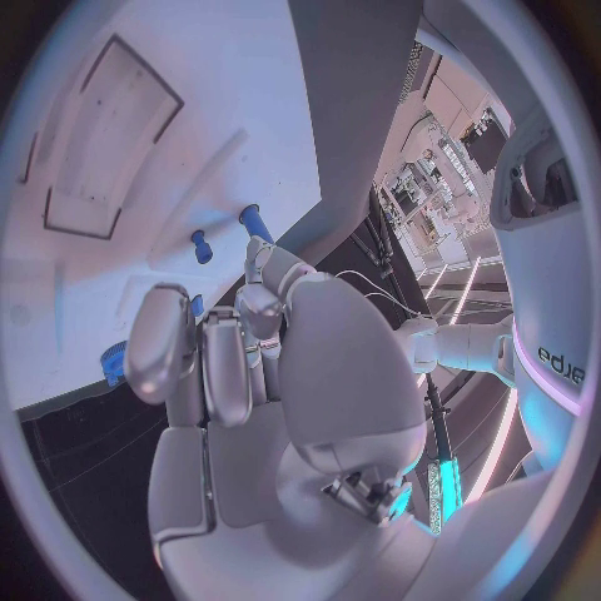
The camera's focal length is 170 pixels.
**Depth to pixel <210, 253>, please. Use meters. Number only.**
0.123

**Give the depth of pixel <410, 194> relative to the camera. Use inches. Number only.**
102.9

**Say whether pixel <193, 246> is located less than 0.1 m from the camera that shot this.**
No

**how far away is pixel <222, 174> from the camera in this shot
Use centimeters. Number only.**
10.1

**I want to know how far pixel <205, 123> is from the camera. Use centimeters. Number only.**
6.6

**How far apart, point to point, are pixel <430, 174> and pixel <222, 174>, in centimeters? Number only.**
382.7

